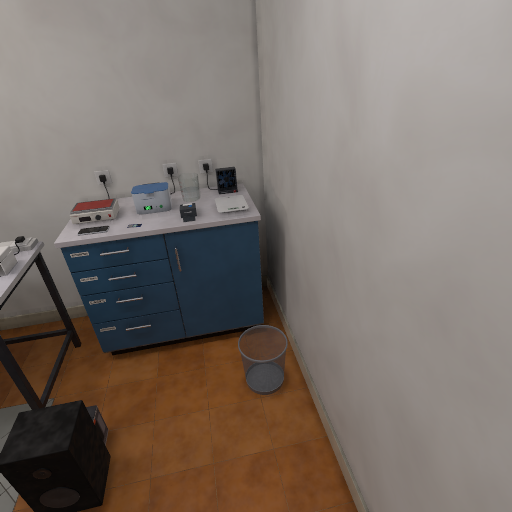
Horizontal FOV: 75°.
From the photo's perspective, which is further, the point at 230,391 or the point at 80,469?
the point at 230,391

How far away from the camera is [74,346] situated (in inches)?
85.59

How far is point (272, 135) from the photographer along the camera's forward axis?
181.0 cm

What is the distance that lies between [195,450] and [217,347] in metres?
0.65

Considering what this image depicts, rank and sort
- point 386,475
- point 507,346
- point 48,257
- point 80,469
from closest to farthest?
point 507,346 < point 386,475 < point 80,469 < point 48,257

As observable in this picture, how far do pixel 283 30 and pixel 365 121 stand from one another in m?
0.80

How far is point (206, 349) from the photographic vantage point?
210.5 centimetres

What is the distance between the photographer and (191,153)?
204.7cm

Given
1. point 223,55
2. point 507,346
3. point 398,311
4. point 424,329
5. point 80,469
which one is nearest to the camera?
point 507,346

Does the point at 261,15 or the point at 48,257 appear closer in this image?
the point at 261,15

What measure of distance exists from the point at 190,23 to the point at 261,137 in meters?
0.70

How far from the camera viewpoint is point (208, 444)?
158.2cm

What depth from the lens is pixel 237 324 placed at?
6.876 feet

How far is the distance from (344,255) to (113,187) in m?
1.57

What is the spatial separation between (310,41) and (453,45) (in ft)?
2.28

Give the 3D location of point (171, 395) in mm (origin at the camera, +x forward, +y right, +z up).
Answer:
(1827, -465, -768)

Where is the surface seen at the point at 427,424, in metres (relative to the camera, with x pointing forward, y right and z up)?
(0.781, 0.404, -0.397)

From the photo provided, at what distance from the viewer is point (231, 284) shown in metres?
1.94

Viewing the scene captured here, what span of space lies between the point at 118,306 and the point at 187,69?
1365 millimetres

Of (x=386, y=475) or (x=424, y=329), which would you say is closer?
(x=424, y=329)

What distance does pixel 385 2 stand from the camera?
2.294ft

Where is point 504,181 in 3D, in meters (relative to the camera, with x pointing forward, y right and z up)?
(0.492, 0.369, 0.111)

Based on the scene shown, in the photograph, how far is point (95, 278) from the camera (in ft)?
5.71
